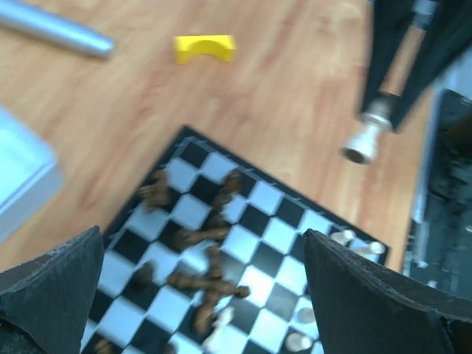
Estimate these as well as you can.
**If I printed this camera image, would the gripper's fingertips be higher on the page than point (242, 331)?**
Yes.

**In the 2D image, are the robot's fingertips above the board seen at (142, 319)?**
Yes.

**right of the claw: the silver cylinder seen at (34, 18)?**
No

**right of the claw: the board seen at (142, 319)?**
No

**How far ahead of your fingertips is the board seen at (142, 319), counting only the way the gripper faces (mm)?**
Approx. 33 millimetres.

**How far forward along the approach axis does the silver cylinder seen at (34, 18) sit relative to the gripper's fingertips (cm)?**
The silver cylinder seen at (34, 18): 33.8 centimetres.

